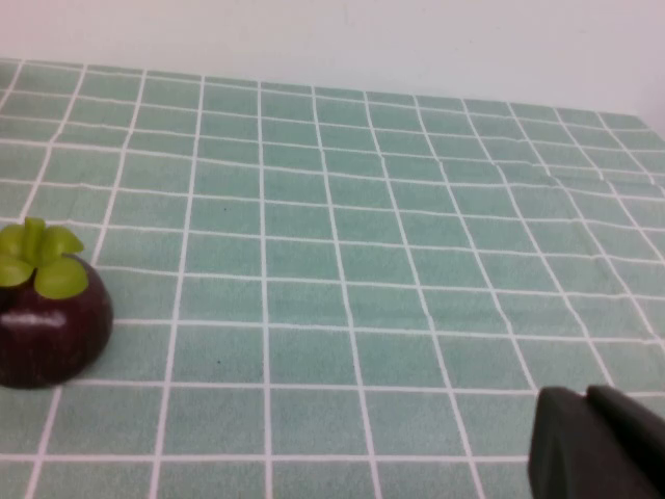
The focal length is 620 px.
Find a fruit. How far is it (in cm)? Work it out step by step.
Position in the image: (56, 309)
Endpoints: (56, 226), (56, 383)
Apparent span = 383 - 226 = 157 px
Real span ≈ 8.0 cm
Depth = focal length * real span / apparent span = 620 * 8.0 / 157 = 31.6 cm
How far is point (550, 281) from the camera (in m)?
0.47
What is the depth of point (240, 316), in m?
0.39
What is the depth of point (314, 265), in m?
0.44
